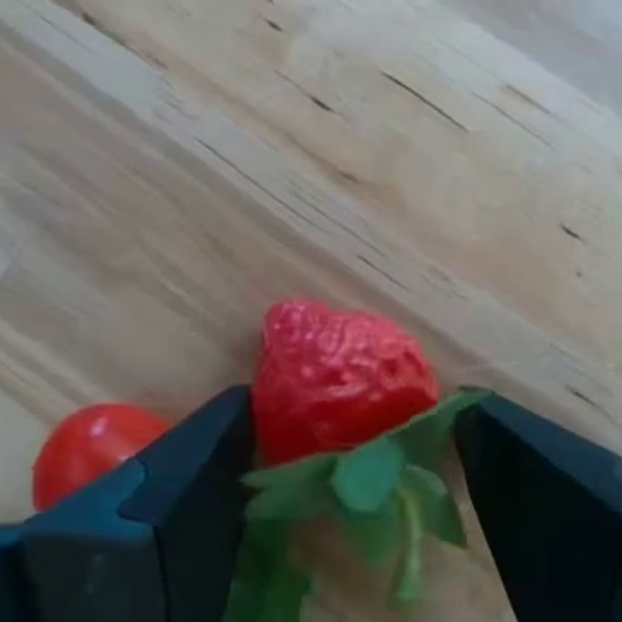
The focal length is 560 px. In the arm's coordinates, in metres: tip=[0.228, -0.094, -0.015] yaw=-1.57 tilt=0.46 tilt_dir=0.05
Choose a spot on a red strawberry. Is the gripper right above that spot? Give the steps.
Red strawberry: at (342, 382)
Going straight down, the gripper lands at: (362, 409)
Error right in the image: about -0.005 m
Error up in the image: about 0.005 m
Image right, in the arm's axes = (cos(yaw), sin(yaw)) = (cos(-1.57), sin(-1.57)) = (0.001, -1.000)
Image up, in the arm's axes = (-sin(yaw), cos(yaw)) = (1.000, 0.001)
Move = error right * image right + error up * image up = -0.005 * (0.001, -1.000) + 0.005 * (1.000, 0.001) = (0.005, 0.005) m
Goal = tip + move = (0.228, -0.094) + (0.005, 0.005) = (0.233, -0.089) m
Distance to move = sqrt(0.005^2 + 0.005^2) = 0.007 m
Lined up (within 0.02 m)? 0.007 < 0.02, so yes
